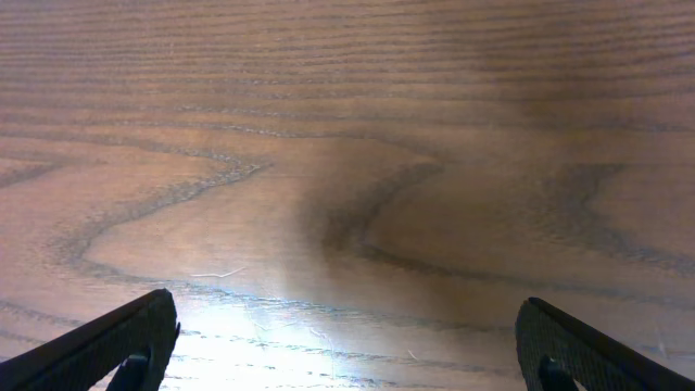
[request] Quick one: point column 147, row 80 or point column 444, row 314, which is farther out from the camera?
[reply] Point column 147, row 80
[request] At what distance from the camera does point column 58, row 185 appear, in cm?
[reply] 18.2 cm
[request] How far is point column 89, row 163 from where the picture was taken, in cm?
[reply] 18.2 cm
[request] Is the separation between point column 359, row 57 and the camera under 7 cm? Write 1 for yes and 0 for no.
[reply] 0
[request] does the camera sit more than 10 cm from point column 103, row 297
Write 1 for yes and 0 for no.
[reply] 1
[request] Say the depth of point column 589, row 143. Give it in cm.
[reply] 15.7 cm
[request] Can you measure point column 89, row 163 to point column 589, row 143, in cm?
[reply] 24.4 cm
